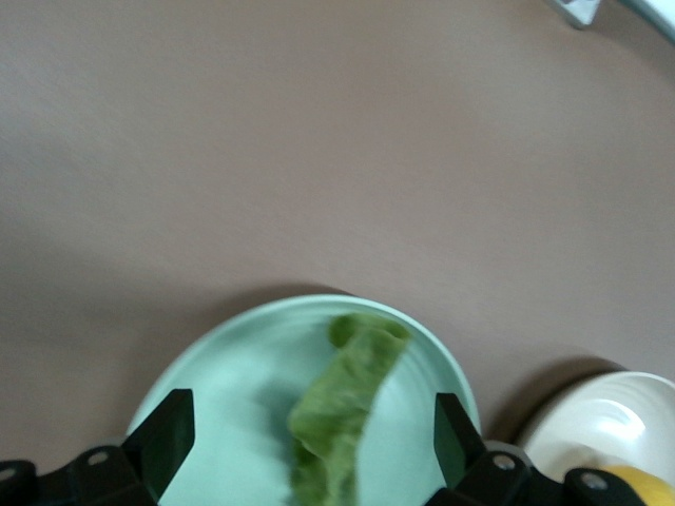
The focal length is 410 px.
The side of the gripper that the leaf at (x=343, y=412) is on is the right.
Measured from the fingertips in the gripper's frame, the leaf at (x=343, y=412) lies 1.2 cm to the right, 2.9 cm down and 5.9 cm forward.
